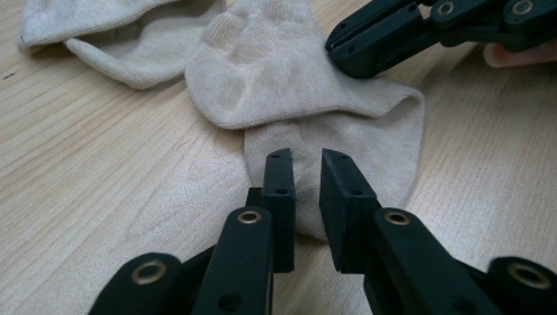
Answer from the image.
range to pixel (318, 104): 4.0 inches
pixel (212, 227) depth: 4.2 inches
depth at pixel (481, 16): 4.0 inches
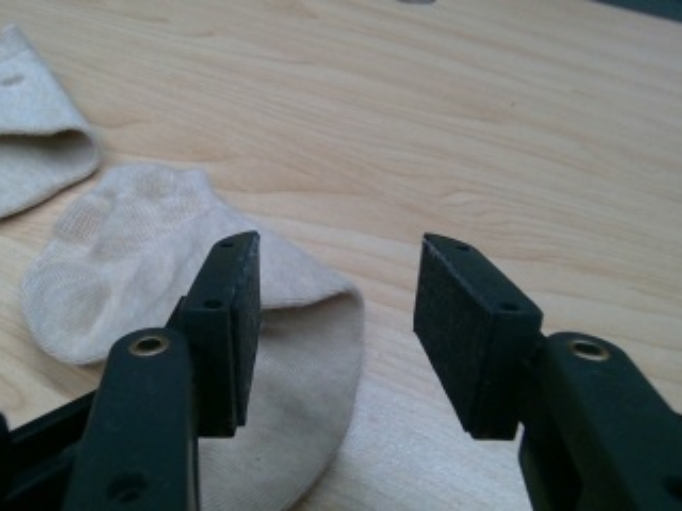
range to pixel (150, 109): 8.6 inches
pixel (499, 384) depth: 3.0 inches
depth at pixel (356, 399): 5.7 inches
